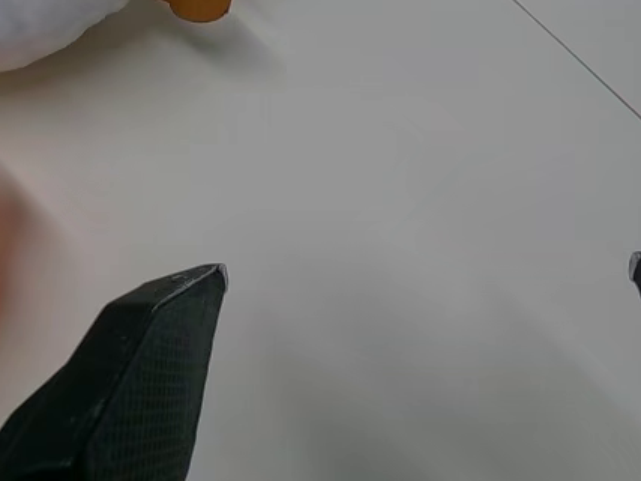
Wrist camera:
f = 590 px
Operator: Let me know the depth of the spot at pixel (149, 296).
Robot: 8.3 centimeters
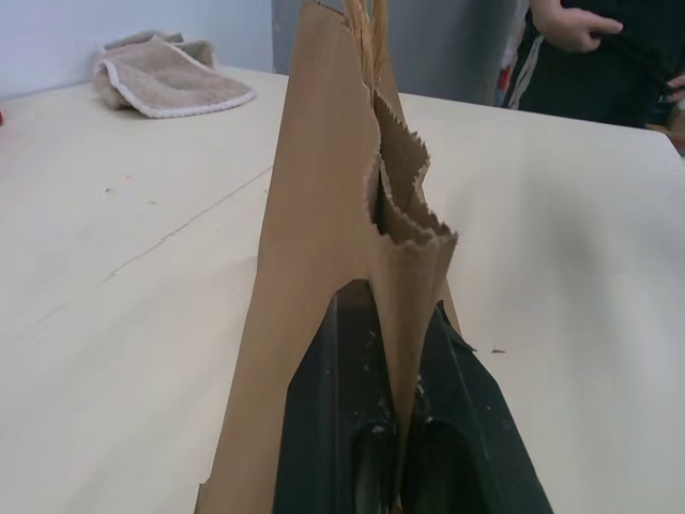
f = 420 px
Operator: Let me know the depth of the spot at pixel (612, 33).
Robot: 85.0 centimeters
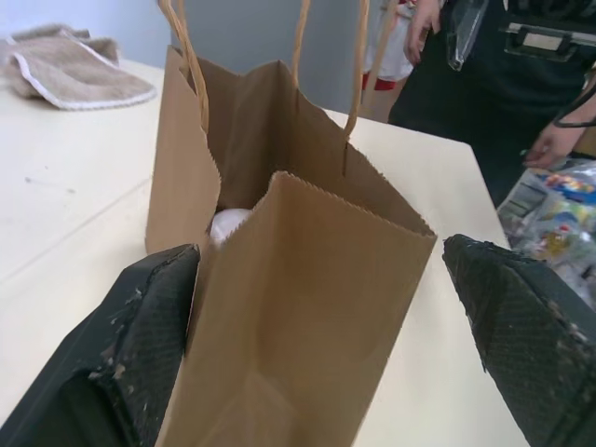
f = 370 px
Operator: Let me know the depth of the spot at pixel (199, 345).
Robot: 8.8 centimeters
